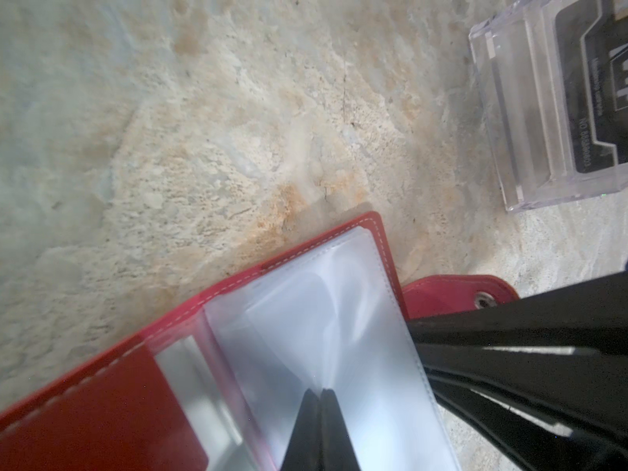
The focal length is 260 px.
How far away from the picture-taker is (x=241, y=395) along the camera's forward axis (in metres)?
0.090

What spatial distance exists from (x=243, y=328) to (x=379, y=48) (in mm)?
125

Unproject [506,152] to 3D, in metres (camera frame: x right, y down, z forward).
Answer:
(0.125, -0.049, 0.170)

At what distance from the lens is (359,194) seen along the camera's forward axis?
0.117m

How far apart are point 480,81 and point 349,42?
0.304 feet

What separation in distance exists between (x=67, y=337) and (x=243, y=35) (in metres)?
0.102

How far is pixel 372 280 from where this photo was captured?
0.374 ft

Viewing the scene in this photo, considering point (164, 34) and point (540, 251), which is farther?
point (540, 251)

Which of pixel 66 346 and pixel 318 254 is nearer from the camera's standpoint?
pixel 66 346

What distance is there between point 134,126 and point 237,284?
5.4cm

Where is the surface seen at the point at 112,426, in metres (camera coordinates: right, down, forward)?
(-0.057, 0.050, 0.072)

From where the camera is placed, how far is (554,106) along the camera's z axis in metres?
0.157

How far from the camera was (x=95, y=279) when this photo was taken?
75 millimetres

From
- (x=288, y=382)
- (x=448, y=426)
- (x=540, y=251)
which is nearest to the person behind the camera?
(x=288, y=382)

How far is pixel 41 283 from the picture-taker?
0.228 feet

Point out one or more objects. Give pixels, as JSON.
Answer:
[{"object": "clear plastic box", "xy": [523, 122]}]

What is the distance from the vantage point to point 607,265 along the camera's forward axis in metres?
0.262

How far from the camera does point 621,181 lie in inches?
5.93
